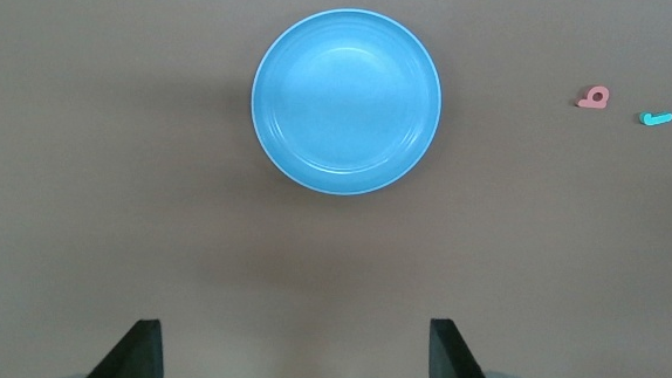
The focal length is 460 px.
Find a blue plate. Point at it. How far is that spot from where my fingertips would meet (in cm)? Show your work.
Where the fingertips would meet: at (297, 328), depth ~ 16.4 cm
Blue plate: at (348, 102), depth ~ 49.1 cm
Ahead = object depth - fingertip depth = 49.1 - 16.4 = 32.7 cm
Right of the fingertips ~ 3.5 cm
Down from the fingertips ~ -12.1 cm
Total distance = sqrt(ahead**2 + right**2 + down**2) = sqrt(32.7**2 + 3.5**2 + (-12.1)**2) = 35.0 cm
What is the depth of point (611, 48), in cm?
48.7
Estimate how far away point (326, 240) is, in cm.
54.9
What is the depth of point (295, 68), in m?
0.477
